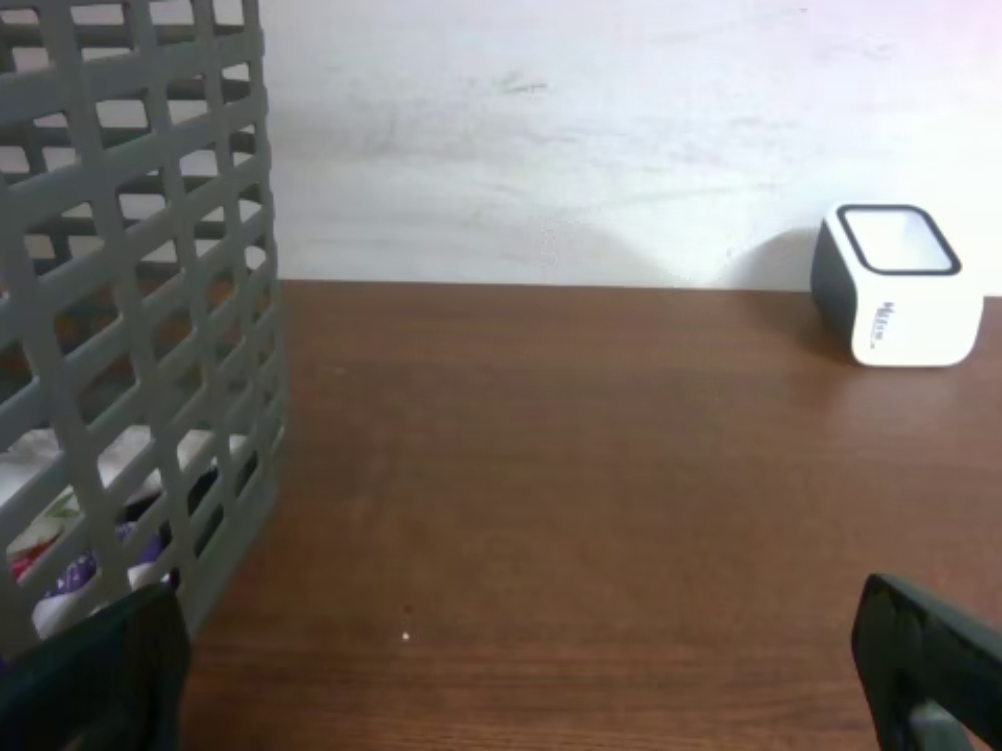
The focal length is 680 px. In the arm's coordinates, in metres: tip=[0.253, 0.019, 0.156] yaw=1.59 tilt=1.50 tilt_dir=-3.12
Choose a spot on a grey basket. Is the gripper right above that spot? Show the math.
Grey basket: pixel (44, 284)
Going straight down, the gripper lands: below the picture
Error right in the picture ~ -0.115 m
Error up in the picture ~ 0.087 m
Picture right, in the arm's axes = (cos(yaw), sin(yaw)) = (cos(1.59), sin(1.59)) = (-0.019, 1.000)
Picture up, in the arm's axes = (-sin(yaw), cos(yaw)) = (-1.000, -0.019)
Move = error right * picture right + error up * picture up = -0.115 * (-0.019, 1.000) + 0.087 * (-1.000, -0.019) = (-0.085, -0.117) m
Goal = tip + move = (0.253, 0.019) + (-0.085, -0.117) = (0.168, -0.098) m
Distance to move = sqrt((-0.085)**2 + (-0.117)**2) = 0.145 m
Lined up (within 0.02 m)? 0.145 >= 0.02, so no
